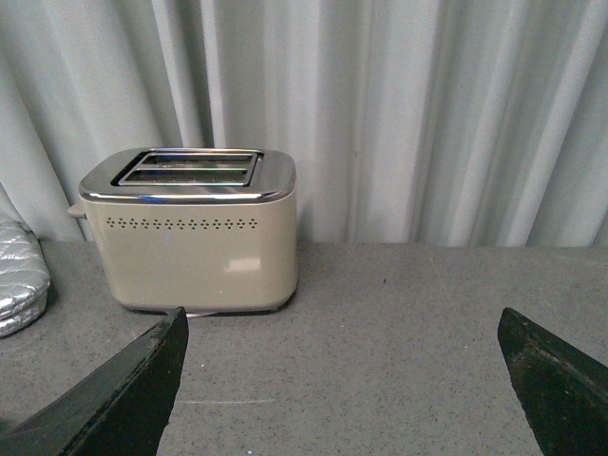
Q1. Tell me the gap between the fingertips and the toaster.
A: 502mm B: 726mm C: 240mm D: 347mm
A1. D

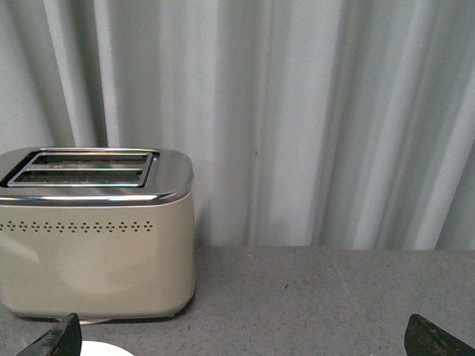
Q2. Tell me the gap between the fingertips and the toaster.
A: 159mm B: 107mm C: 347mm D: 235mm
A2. C

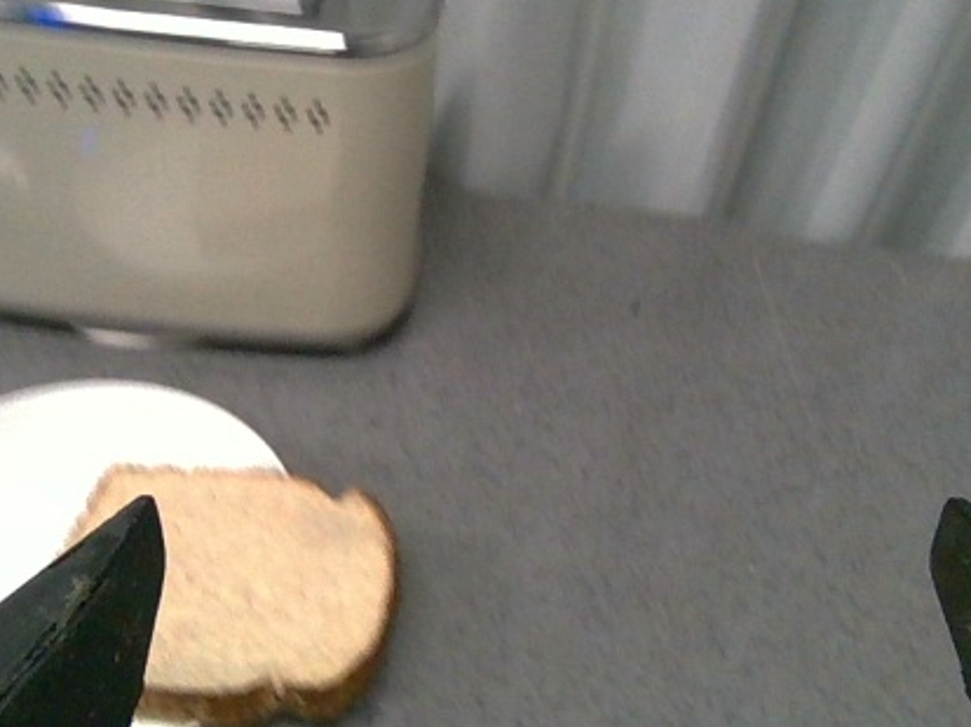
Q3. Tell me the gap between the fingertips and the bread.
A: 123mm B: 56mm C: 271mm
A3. C

